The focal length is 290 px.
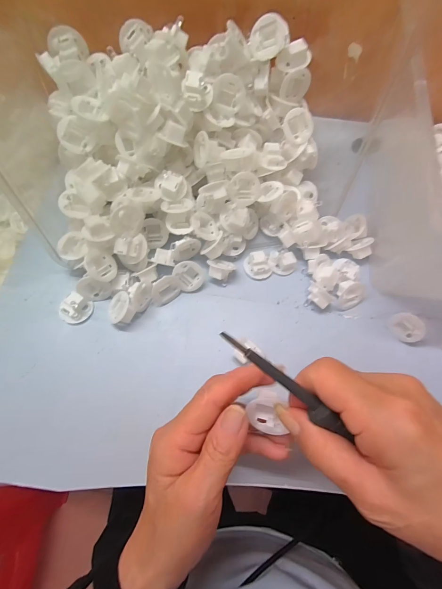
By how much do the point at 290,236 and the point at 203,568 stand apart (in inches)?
13.86

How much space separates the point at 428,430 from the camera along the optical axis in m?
0.123

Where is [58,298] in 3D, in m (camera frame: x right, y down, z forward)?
(-0.175, 0.005, 0.313)

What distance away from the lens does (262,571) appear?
0.946 feet

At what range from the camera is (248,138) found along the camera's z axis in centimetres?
30.7

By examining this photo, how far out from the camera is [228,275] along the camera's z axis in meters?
0.325

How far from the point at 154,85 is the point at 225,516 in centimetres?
57.2

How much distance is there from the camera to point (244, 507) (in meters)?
0.458

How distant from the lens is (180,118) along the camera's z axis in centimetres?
27.2

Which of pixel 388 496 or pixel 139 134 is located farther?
pixel 139 134

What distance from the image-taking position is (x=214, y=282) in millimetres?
322

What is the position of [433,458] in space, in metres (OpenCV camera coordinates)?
(0.087, 0.067, 0.119)

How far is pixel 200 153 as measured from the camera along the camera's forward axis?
11.81 inches

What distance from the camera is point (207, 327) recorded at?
0.301 metres

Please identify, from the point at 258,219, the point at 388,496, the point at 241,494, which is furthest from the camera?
the point at 241,494

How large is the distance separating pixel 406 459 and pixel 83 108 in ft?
1.146

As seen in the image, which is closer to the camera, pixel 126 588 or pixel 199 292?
pixel 126 588

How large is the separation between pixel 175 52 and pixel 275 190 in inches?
6.06

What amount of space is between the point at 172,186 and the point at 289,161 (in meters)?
0.131

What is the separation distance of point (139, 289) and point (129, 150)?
13.5 centimetres

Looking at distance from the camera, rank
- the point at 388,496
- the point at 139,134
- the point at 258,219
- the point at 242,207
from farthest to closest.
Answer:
the point at 258,219 → the point at 242,207 → the point at 139,134 → the point at 388,496

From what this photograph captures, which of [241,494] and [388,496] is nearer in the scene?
[388,496]

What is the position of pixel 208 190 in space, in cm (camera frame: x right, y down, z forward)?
(-1.2, -10.3, 28.7)
